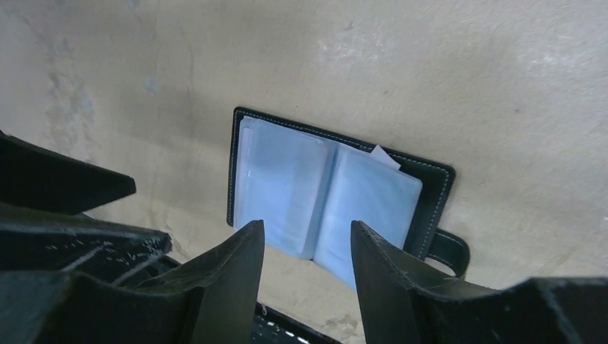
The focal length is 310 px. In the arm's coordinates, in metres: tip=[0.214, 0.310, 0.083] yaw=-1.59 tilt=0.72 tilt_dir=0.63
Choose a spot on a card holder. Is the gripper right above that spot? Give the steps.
Card holder: at (431, 243)
Going straight down, the gripper lands at: (349, 197)
Error right in the image: about 0.051 m
Error up in the image: about -0.027 m
Image right, in the arm's axes = (cos(yaw), sin(yaw)) = (cos(-1.59), sin(-1.59)) = (-0.019, -1.000)
Image up, in the arm's axes = (-sin(yaw), cos(yaw)) = (1.000, -0.019)
Move = error right * image right + error up * image up = 0.051 * (-0.019, -1.000) + (-0.027) * (1.000, -0.019) = (-0.028, -0.050) m
Target = tip + move = (0.214, 0.310) + (-0.028, -0.050) = (0.186, 0.260) m
Length of the move = sqrt((-0.028)^2 + (-0.050)^2) = 0.057 m
Lined up (within 0.02 m)? 0.057 >= 0.02, so no
